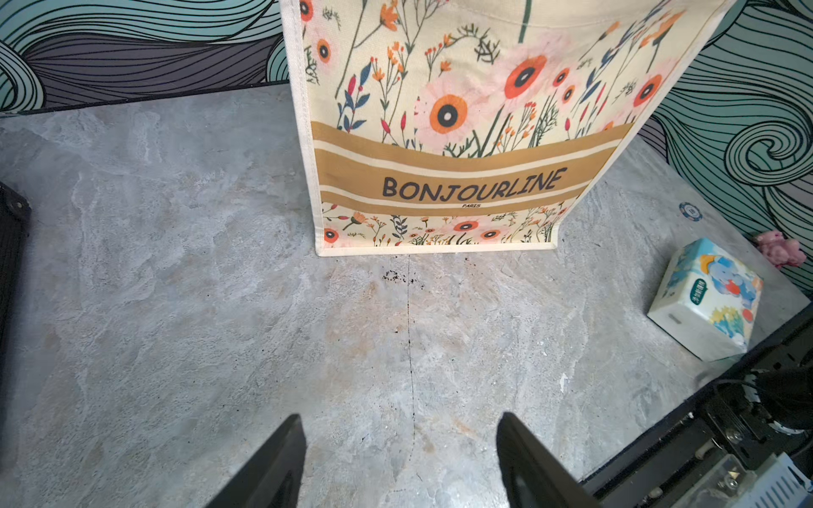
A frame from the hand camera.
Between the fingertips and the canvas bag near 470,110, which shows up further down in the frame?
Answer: The fingertips
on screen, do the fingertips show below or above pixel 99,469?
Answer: Above
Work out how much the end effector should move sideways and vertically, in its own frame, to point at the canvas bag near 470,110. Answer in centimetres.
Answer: Right 5.9cm / up 8.5cm
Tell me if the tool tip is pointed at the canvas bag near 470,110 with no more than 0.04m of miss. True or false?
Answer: False
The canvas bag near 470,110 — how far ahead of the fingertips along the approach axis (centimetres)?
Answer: 21.0cm
